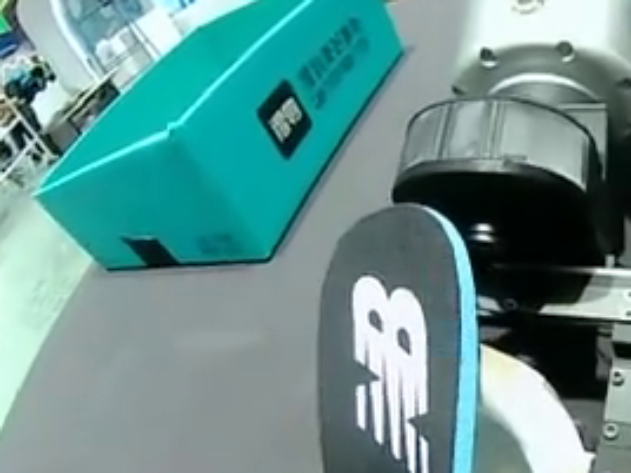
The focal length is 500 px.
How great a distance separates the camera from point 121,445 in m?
0.365

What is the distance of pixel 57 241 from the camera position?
3.292 metres

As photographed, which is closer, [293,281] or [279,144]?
[293,281]

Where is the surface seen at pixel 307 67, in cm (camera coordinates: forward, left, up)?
(46.4, 1.5, 16.2)

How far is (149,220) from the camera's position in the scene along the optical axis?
1.478 ft

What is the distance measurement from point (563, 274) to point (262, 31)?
0.627m

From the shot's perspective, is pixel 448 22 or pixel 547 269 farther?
pixel 448 22

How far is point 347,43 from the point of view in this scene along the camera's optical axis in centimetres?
51.4

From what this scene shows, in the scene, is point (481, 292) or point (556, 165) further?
point (481, 292)

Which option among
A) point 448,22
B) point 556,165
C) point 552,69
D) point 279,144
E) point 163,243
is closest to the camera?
point 556,165

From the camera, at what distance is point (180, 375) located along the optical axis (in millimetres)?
383

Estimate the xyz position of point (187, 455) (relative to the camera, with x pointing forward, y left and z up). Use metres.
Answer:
(0.320, 0.098, -0.146)

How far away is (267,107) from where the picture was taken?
1.390ft

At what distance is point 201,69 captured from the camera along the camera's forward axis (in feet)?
2.372

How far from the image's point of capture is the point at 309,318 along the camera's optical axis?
0.350m

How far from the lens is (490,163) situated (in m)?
0.132

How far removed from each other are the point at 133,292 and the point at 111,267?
0.086 meters

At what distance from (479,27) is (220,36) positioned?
586 mm

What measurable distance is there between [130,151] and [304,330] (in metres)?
0.199

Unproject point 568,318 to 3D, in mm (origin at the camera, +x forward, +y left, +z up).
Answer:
(162, -91, -29)

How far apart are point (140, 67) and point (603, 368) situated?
5.674 metres

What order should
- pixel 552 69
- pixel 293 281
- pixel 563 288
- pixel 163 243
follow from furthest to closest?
pixel 163 243
pixel 293 281
pixel 552 69
pixel 563 288

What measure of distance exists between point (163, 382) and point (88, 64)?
5.839 m
